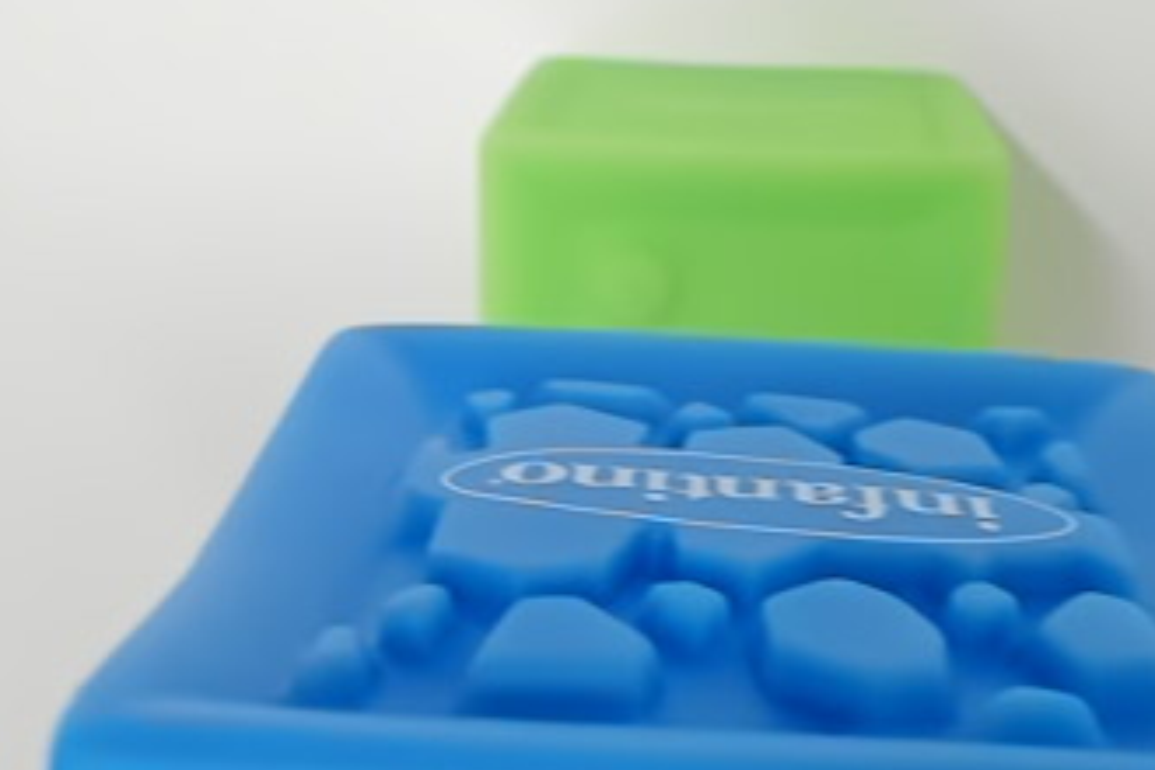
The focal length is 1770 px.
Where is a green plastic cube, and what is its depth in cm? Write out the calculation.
Position in the image: (789, 201)
Edges: (486, 186), (1007, 212)
Size in the image = √((1007 - 486)² + (212 - 186)²) = 522 px
Physical size ≈ 5.2 cm
Distance from the camera = focal length × physical size / size in the image = 1770 × 5.2 / 522 = 17.6 cm
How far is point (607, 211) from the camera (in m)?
0.176
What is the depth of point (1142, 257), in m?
0.231
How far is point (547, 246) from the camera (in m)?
0.177
